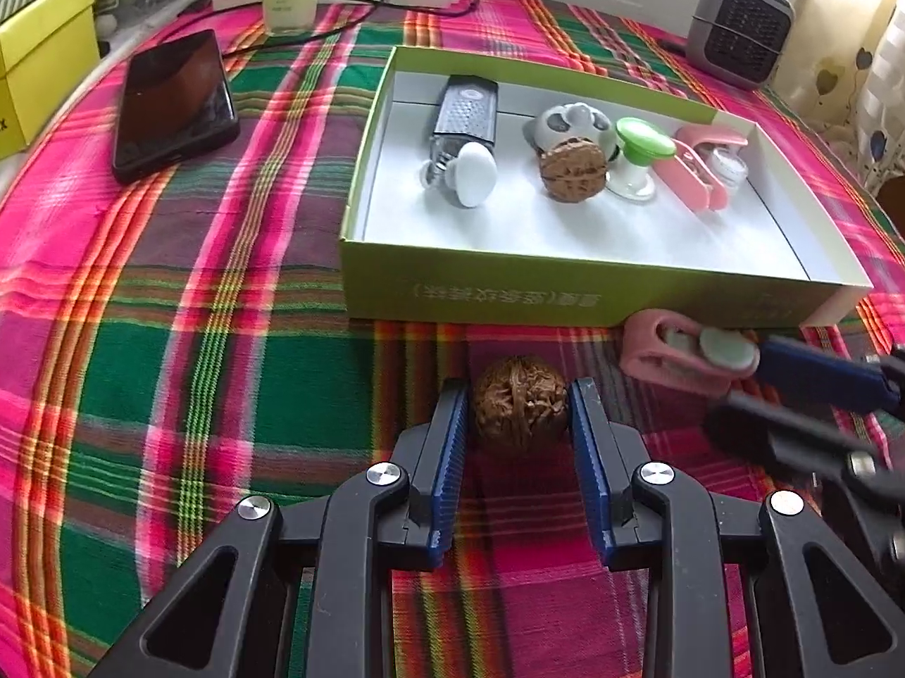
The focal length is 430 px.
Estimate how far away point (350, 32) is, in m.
0.281
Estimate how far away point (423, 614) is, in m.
0.086
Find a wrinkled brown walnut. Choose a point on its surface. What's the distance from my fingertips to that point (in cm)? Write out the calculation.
Where the fingertips would meet: pixel (516, 394), depth ≈ 13.1 cm
Wrinkled brown walnut: pixel (518, 394), depth ≈ 10.9 cm
Ahead = object depth - fingertip depth = 10.9 - 13.1 = -2.2 cm
Right of the fingertips ≈ 0.1 cm
Down from the fingertips ≈ -0.6 cm
Distance = sqrt(ahead^2 + right^2 + down^2) = sqrt((-2.2)^2 + 0.1^2 + (-0.6)^2) = 2.3 cm
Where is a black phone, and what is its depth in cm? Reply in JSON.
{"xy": [174, 112], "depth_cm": 16.8}
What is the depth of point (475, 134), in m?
0.176
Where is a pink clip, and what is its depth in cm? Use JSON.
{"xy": [648, 356], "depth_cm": 14.1}
